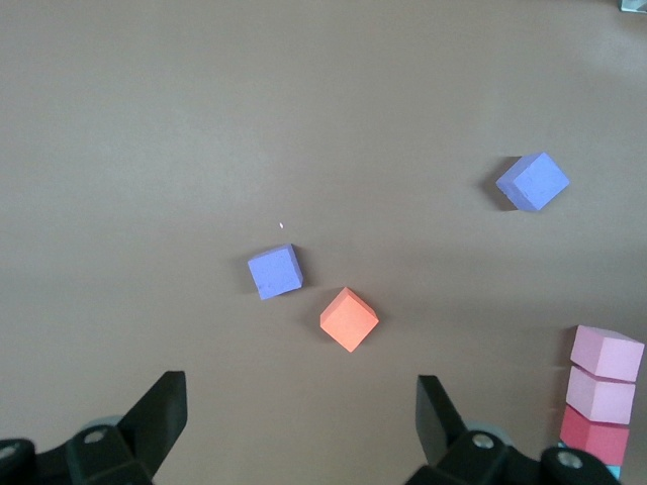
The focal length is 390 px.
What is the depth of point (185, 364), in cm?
63.3
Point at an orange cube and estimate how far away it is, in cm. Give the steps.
Pixel: (349, 318)
Opposite edges: (330, 304), (366, 335)
Size in pixels = sqrt((366 - 330)**2 + (335 - 304)**2) = 48 px
Physical size ~ 6.9 cm
Distance from the camera = focal length * physical size / size in pixels = 390 * 6.9 / 48 = 56.1 cm
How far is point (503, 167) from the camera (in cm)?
60.4
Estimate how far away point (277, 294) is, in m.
0.562
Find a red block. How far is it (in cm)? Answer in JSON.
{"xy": [605, 440], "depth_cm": 58.5}
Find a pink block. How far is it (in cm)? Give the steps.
Pixel: (605, 399)
Opposite edges: (592, 420), (605, 379)
Size in pixels = sqrt((605 - 592)**2 + (420 - 379)**2) = 43 px
Physical size ~ 6.7 cm
Distance from the camera = focal length * physical size / size in pixels = 390 * 6.7 / 43 = 60.8 cm
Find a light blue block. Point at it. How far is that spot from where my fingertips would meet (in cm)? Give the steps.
Where the fingertips would meet: at (302, 394), depth ~ 16.4 cm
Light blue block: at (533, 181), depth ~ 54.6 cm
Ahead = object depth - fingertip depth = 54.6 - 16.4 = 38.2 cm
Right of the fingertips ~ 30.0 cm
Down from the fingertips ~ -15.4 cm
Distance = sqrt(ahead**2 + right**2 + down**2) = sqrt(38.2**2 + 30.0**2 + (-15.4)**2) = 51.0 cm
